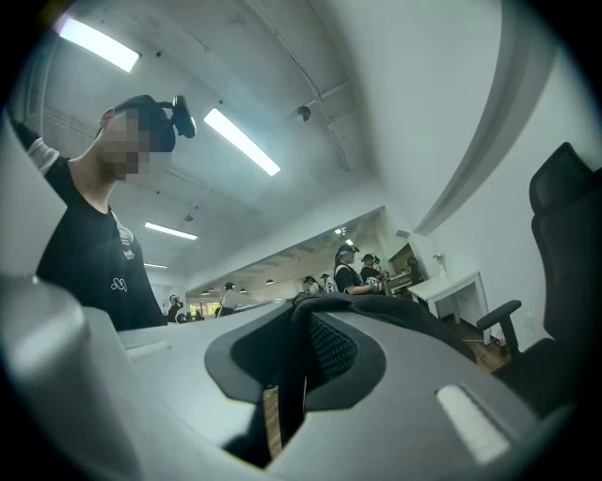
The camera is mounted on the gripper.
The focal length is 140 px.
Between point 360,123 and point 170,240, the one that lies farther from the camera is point 170,240.
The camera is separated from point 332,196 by 2.93 m.
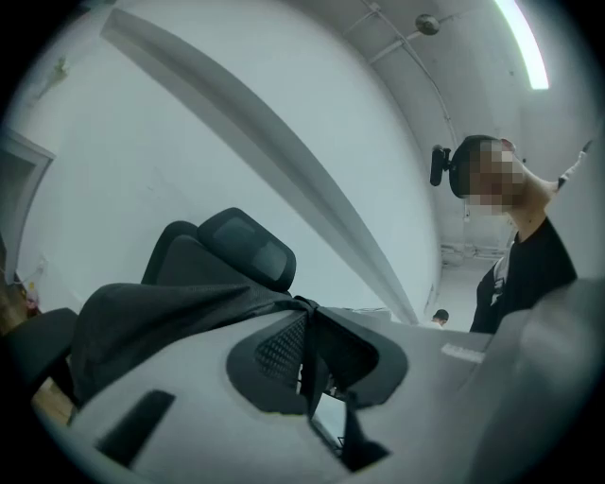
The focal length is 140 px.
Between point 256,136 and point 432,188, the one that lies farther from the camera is point 432,188.
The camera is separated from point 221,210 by 0.48 m.
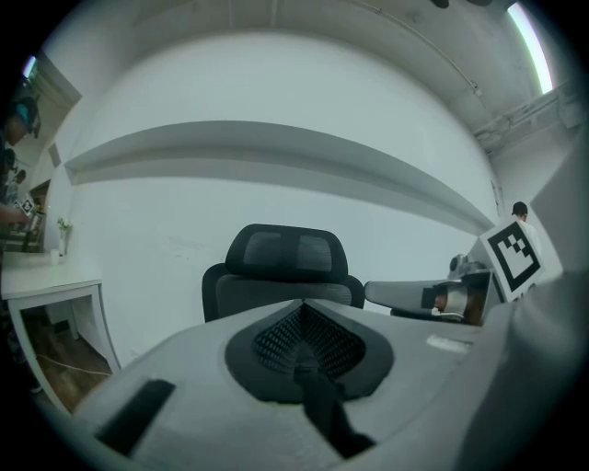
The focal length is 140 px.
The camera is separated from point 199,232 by 0.46 m.
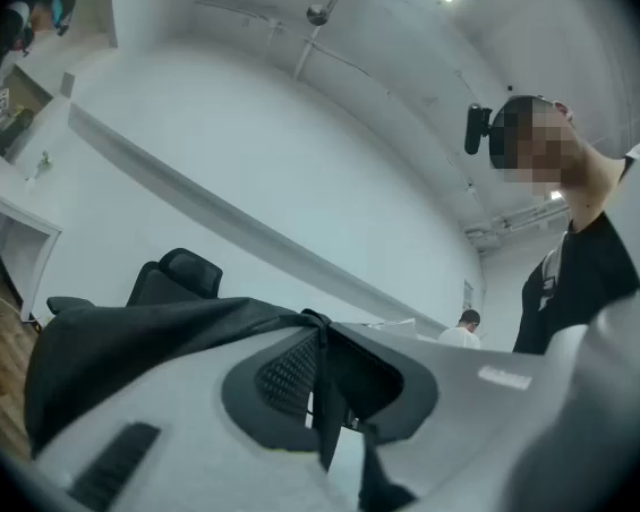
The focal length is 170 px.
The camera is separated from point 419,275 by 1.47 m.
